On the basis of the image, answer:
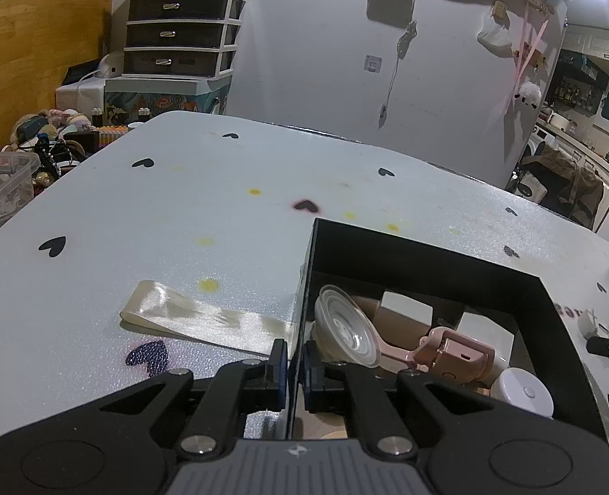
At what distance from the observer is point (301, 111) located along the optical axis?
1.106 meters

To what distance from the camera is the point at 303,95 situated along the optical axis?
3.524 feet

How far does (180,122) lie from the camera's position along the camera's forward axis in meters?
0.522

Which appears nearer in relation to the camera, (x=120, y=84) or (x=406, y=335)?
(x=406, y=335)

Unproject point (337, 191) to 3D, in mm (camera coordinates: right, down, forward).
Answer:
(42, -71, 413)

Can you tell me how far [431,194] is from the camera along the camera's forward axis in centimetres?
47.4

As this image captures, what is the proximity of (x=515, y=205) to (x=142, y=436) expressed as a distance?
0.677 meters

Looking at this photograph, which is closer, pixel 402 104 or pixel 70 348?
pixel 70 348

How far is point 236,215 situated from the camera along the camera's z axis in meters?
0.325

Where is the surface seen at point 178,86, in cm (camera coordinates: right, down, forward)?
(-34.6, -45.6, 80.4)

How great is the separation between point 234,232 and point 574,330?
0.402 m

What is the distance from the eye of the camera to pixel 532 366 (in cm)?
20.6

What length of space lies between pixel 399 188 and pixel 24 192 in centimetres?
54.7

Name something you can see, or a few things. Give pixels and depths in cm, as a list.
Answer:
- counter (162, 220): 29.5 cm

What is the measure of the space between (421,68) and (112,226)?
42.39 inches

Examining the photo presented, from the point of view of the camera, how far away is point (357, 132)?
112.6cm

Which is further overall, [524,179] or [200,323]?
[524,179]

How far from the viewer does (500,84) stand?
93.2cm
